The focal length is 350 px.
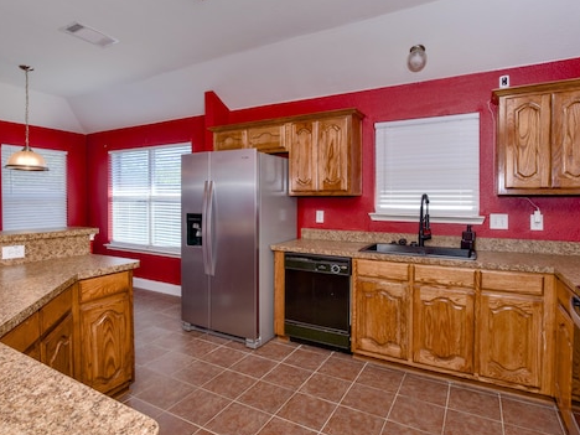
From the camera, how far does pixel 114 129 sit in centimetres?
530

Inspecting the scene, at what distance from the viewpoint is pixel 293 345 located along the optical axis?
328 centimetres

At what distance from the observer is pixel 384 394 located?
2494mm

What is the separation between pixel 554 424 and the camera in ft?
7.19

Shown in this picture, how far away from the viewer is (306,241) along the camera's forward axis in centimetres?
359

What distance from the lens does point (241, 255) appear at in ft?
10.6

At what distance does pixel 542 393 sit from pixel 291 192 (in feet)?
7.86

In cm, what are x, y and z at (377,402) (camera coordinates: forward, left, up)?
(241, -57, -121)

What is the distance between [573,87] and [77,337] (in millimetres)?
3497

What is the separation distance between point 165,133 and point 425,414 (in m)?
4.37

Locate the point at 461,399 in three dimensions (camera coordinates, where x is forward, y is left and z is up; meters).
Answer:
(2.45, -1.14, -1.21)

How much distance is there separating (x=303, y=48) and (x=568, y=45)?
2046 mm

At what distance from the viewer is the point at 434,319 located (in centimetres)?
264

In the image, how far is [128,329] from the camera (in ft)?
7.72

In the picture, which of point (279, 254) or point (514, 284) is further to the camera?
point (279, 254)

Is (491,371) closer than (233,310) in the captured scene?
Yes

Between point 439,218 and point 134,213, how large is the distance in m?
4.18

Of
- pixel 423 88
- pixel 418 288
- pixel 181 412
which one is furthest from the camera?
pixel 423 88

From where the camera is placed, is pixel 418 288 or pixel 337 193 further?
pixel 337 193

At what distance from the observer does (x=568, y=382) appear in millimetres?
1860

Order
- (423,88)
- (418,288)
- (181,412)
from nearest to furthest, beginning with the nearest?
(181,412), (418,288), (423,88)

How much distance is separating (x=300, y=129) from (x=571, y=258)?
93.1 inches

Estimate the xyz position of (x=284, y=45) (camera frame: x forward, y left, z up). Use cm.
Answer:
(320, 5, 160)
